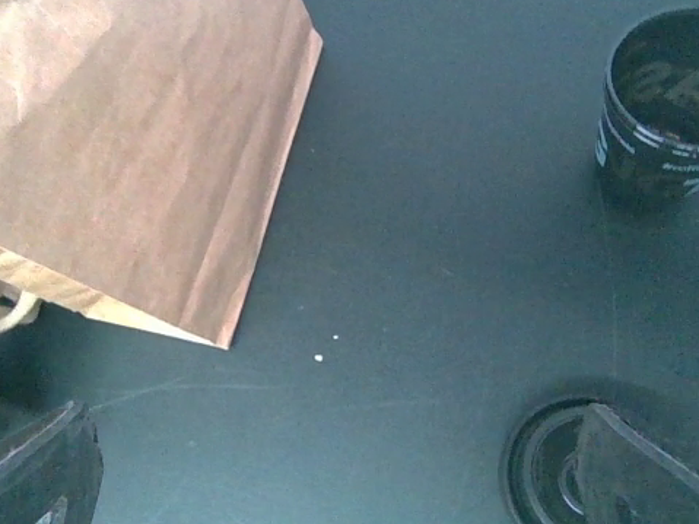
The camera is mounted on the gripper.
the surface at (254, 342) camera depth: 38.8 centimetres
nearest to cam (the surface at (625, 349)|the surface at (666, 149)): the surface at (666, 149)
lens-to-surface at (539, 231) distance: 37.9 centimetres
